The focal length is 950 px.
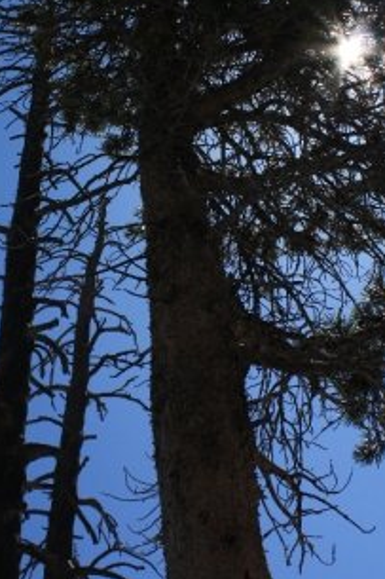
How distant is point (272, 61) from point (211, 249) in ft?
4.16

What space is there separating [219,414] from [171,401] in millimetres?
263

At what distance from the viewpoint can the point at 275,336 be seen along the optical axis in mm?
5445

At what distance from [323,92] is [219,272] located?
1.50 m

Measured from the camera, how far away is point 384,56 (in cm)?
621

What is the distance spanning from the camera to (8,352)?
613cm

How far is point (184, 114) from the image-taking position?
5791 mm

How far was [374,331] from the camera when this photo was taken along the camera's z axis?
527cm

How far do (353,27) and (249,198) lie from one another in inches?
59.3

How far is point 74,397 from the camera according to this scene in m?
7.02

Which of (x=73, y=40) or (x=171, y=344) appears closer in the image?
(x=171, y=344)

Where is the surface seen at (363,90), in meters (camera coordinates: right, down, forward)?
(1.15, -1.33, 6.26)

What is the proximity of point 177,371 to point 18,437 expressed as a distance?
53.7 inches

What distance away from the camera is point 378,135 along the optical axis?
5.60 meters

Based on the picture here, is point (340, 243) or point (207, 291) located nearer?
point (207, 291)

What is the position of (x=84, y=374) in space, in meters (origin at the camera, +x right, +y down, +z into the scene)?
(-0.80, 0.62, 7.11)

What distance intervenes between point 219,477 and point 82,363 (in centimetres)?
257

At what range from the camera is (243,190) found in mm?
5550

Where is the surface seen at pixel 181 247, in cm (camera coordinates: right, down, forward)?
(-7, -24, 545)

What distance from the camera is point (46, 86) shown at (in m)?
6.48

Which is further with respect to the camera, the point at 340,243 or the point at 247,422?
the point at 340,243
